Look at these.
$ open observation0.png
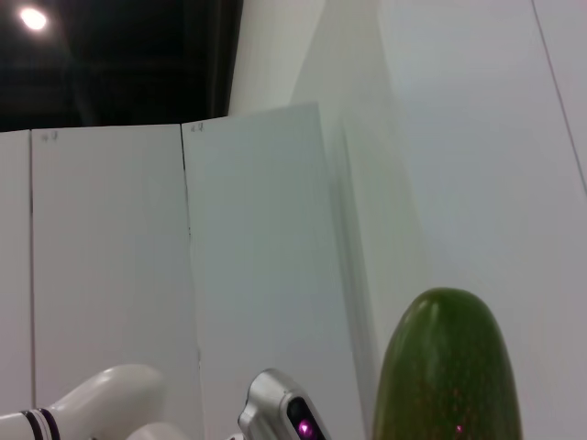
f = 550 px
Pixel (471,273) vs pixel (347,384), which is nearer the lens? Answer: Pixel (471,273).
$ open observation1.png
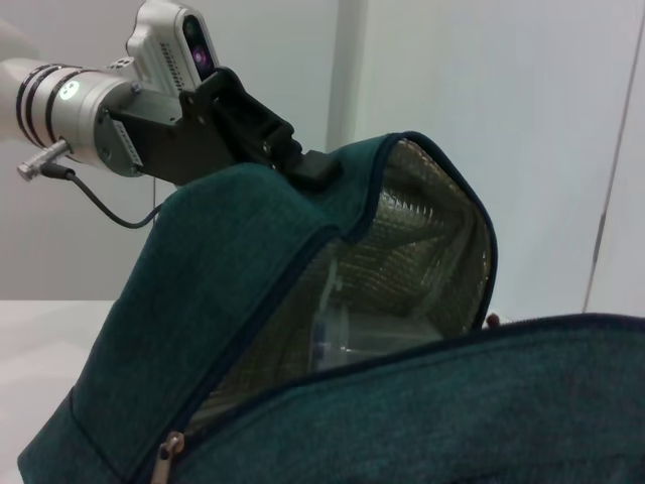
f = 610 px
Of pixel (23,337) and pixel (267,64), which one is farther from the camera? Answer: Pixel (267,64).
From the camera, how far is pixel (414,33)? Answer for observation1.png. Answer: 825 millimeters.
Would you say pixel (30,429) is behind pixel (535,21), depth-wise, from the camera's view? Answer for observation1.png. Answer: No.
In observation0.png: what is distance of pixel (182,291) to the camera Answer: 1360 millimeters.
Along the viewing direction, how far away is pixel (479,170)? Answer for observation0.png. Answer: 677 millimeters.
